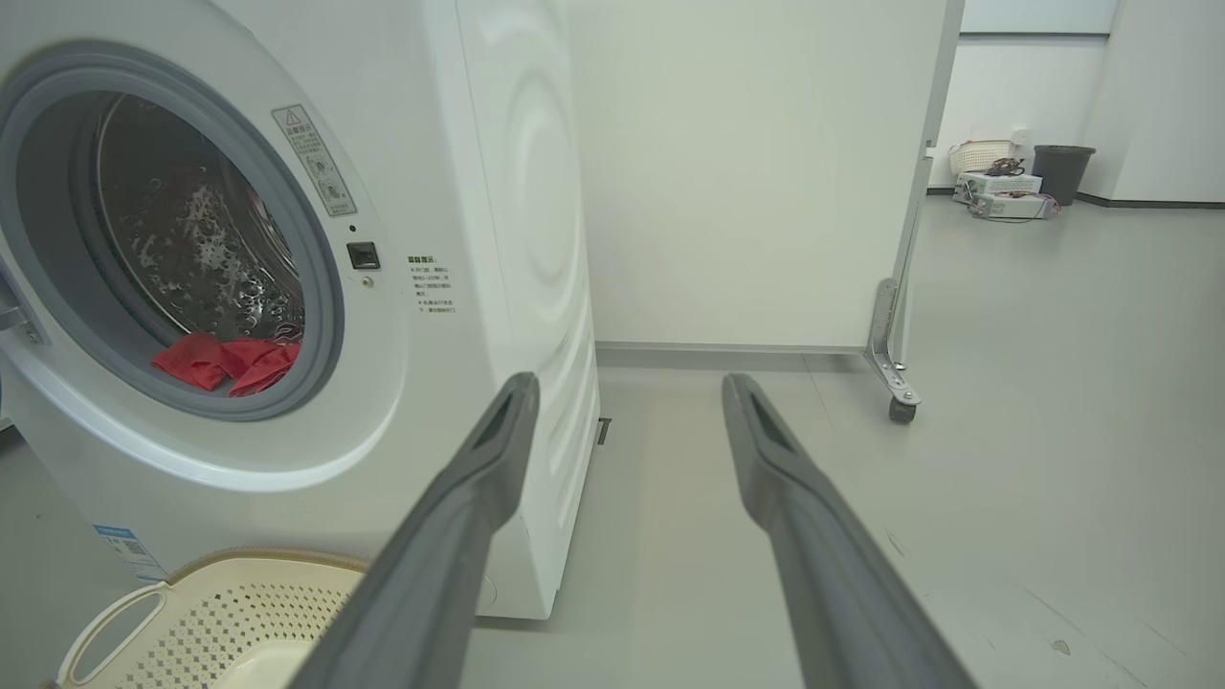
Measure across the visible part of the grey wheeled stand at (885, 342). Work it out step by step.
Actual size ≈ 26.5 cm
Opposite edges: (876, 293), (901, 422)
Apparent size = sqrt((901 - 876)^2 + (422 - 293)^2) = 131 px
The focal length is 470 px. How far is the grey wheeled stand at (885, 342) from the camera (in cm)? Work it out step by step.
Depth = focal length * actual size / apparent size = 470 * 26.5 / 131 = 95.1 cm
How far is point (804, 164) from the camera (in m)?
0.84
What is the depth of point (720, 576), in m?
0.63
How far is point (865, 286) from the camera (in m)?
0.93
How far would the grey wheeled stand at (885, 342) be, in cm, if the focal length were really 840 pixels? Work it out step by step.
Depth = focal length * actual size / apparent size = 840 * 26.5 / 131 = 169.9 cm
